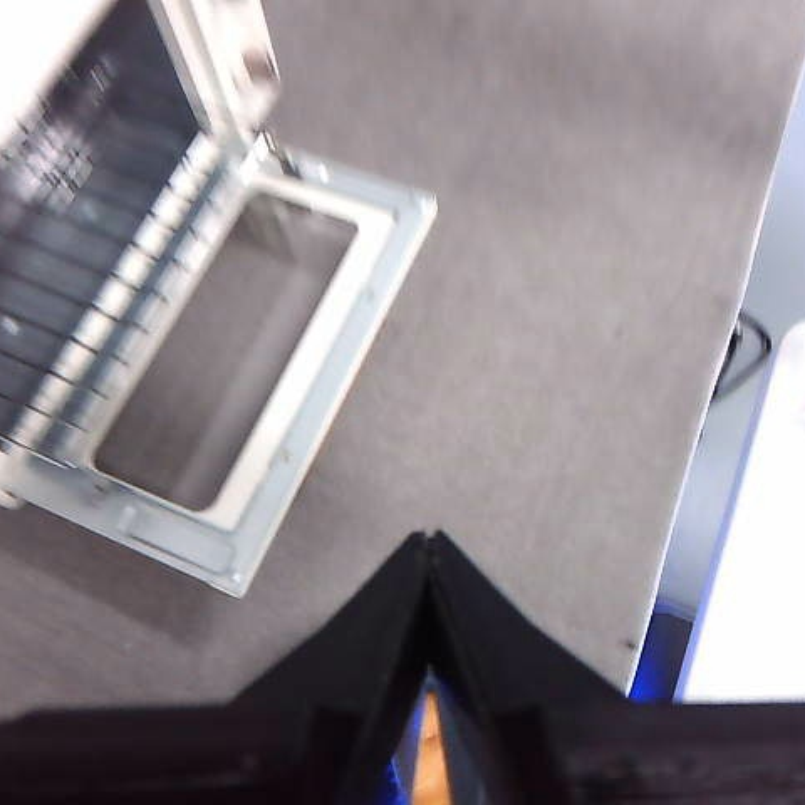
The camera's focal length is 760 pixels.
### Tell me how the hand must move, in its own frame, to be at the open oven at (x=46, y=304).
22.5 centimeters left, then 3.2 centimeters down, then 33.8 centimeters forward

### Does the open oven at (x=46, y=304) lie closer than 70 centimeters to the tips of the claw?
yes

